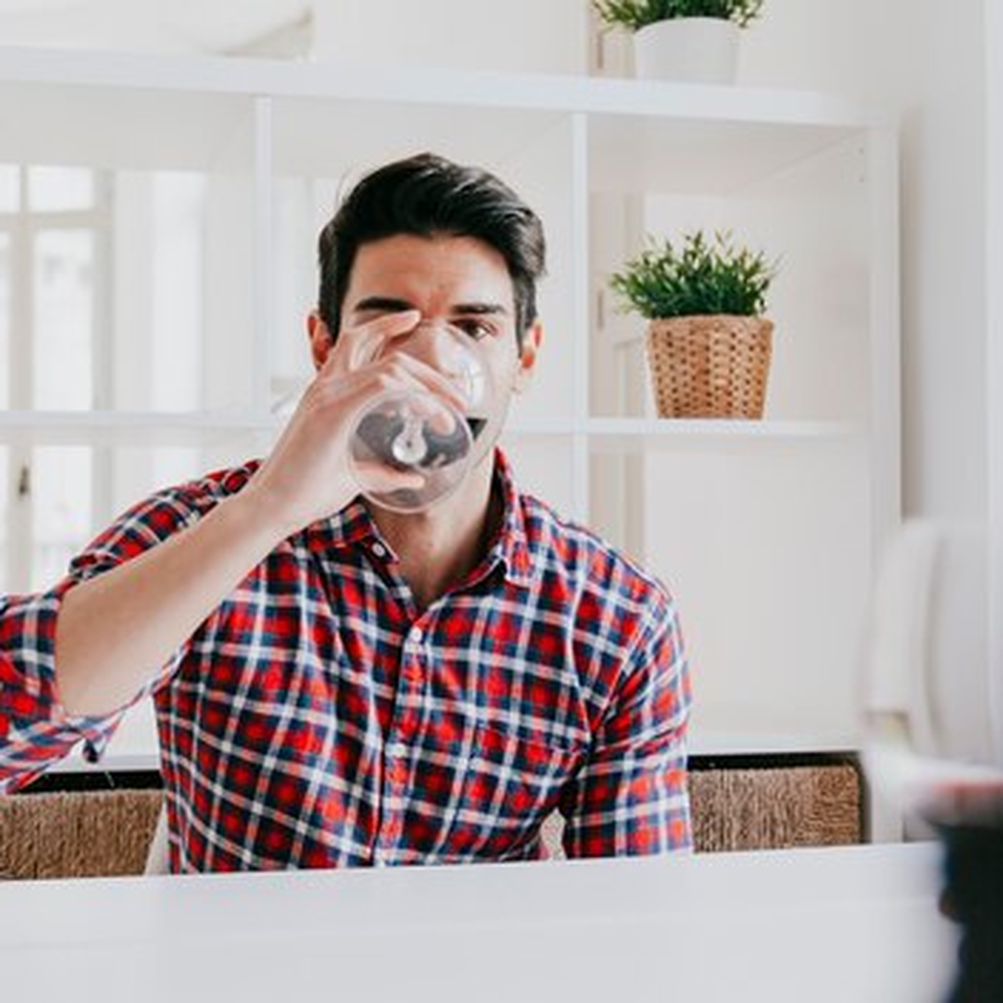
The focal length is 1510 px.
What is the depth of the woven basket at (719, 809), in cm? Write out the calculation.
Edge pixels: (545, 823), (865, 813)
Physical span: about 39.1 cm
Span in pixels = sqrt((865 - 545)^2 + (823 - 813)^2) = 320 px
Distance = focal length * physical span / span in pixels = 1510 * 39.1 / 320 = 184.5 cm
